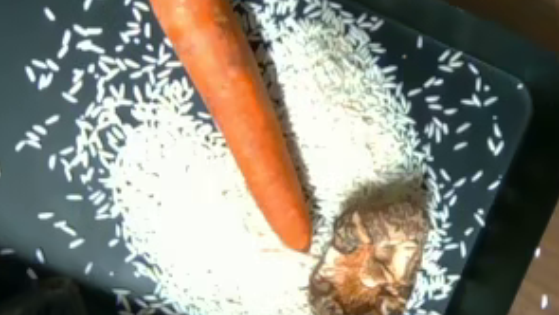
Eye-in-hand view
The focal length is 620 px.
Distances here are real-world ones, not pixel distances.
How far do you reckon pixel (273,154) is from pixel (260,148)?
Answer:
6mm
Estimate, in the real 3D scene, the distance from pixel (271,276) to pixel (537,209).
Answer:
118mm
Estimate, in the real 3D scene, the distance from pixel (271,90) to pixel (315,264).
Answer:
79mm
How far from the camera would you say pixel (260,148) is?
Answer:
256mm
